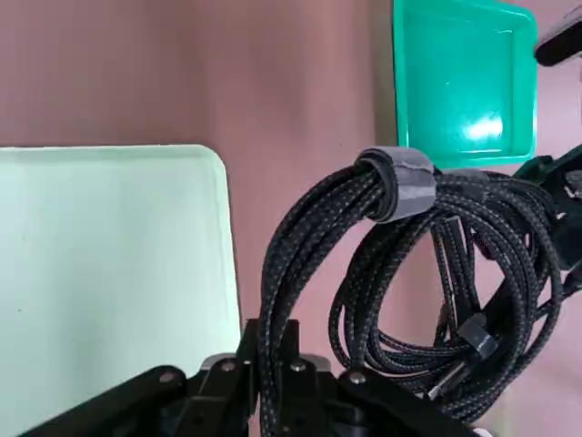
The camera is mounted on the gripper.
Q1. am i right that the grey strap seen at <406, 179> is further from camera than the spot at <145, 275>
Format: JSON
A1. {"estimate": false}

